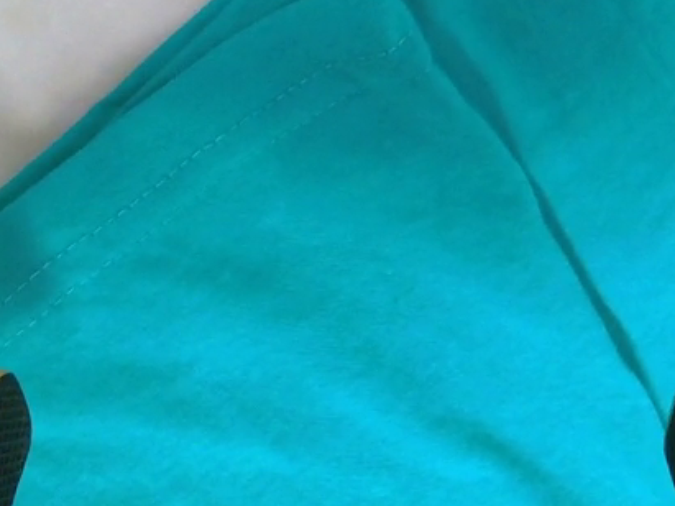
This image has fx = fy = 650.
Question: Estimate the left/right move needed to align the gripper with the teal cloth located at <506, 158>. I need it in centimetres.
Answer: right by 3

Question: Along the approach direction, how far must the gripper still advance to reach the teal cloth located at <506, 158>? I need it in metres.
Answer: 0.06

